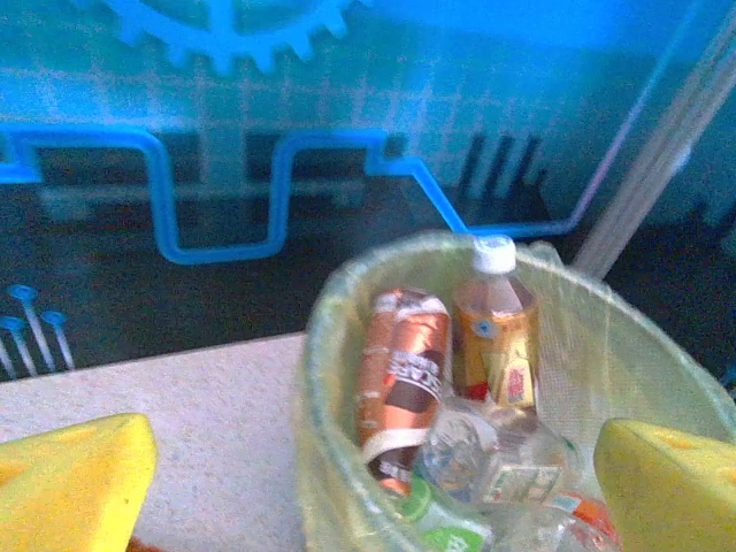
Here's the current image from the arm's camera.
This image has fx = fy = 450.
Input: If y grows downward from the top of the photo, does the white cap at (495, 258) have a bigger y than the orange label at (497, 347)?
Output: No.
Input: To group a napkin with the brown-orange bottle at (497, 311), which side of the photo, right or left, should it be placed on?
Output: Right.
